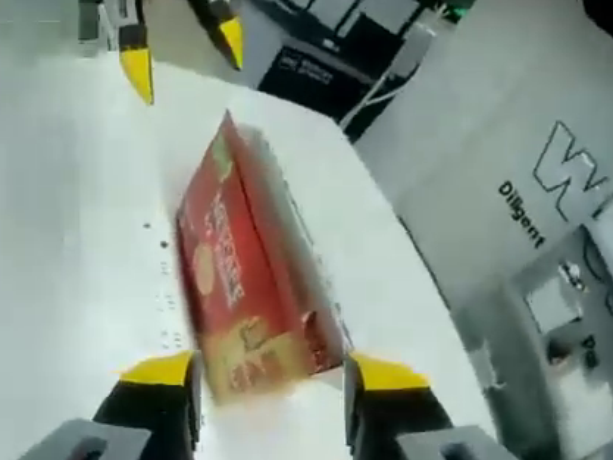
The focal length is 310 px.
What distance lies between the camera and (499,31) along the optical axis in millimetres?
1605

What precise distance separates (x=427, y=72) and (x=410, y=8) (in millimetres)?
1553

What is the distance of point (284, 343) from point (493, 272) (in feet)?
7.363

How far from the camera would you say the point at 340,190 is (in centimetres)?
66.2

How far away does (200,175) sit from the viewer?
30.1 centimetres

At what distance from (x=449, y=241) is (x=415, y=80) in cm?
130.5

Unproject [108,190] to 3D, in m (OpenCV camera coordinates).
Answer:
(-0.238, -0.046, 0.318)

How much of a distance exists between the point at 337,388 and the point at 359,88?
2390mm

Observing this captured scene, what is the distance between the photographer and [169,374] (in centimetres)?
8.6

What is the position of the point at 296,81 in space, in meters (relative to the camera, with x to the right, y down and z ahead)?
(-0.057, -1.067, 2.057)

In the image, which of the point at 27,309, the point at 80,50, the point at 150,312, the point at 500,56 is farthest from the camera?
the point at 500,56

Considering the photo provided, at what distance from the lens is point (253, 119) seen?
633mm

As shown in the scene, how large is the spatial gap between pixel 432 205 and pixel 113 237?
2345mm

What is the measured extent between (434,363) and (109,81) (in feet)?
2.571

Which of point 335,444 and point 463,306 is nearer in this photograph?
point 335,444

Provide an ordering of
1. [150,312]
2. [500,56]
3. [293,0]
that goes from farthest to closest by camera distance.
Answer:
[293,0], [500,56], [150,312]

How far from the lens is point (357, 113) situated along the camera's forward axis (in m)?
2.403

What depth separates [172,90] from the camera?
0.529 meters

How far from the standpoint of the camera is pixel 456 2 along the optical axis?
2390mm

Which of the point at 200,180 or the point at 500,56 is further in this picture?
the point at 500,56

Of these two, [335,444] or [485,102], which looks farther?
[485,102]

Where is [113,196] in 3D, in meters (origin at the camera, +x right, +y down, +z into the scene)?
(-0.230, -0.039, 0.320)

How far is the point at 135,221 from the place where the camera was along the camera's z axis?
0.321 meters
